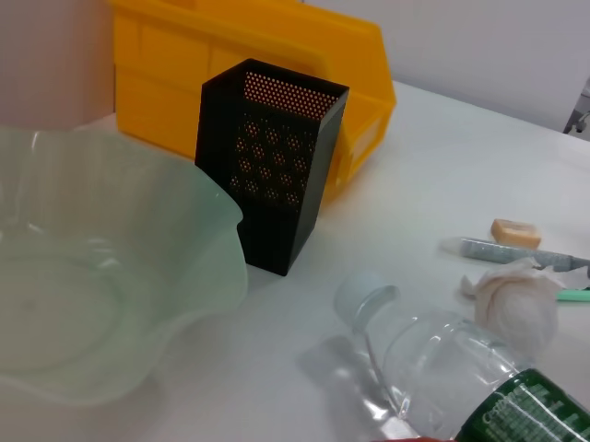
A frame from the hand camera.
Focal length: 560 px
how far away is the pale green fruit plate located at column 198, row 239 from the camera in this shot 0.316 m.
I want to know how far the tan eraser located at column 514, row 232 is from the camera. 0.445 m.
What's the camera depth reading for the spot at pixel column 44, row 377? 0.261 m.
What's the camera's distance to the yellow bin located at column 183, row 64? 0.429 m.
